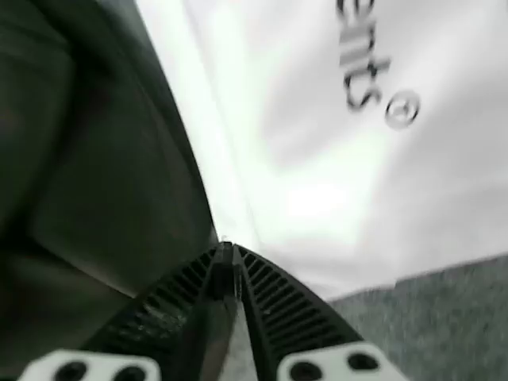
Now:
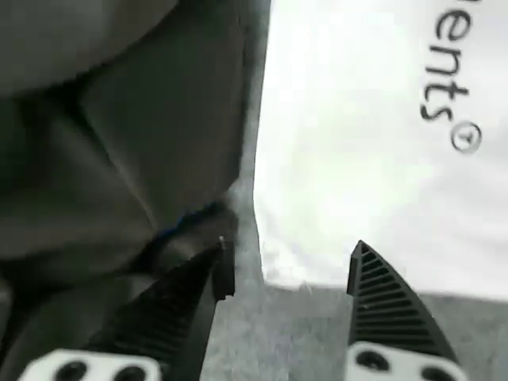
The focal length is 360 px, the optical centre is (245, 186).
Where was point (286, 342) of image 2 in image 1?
hidden
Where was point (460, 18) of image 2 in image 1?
out of view
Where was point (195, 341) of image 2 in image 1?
on the gripper
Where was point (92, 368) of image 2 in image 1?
on the gripper
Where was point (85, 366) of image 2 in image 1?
on the gripper
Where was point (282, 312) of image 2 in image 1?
hidden
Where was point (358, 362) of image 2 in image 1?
on the gripper
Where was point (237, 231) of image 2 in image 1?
hidden
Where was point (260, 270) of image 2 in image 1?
hidden
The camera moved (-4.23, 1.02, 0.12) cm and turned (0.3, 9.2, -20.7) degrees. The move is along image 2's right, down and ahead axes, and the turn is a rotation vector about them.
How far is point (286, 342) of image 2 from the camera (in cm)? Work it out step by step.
Same point in image 1: hidden, so can't triangulate
Depth by eye ≈ 20.0 cm
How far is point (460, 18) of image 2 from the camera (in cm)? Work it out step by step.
Same point in image 1: out of view, so can't triangulate
Depth by eye ≈ 14.6 cm
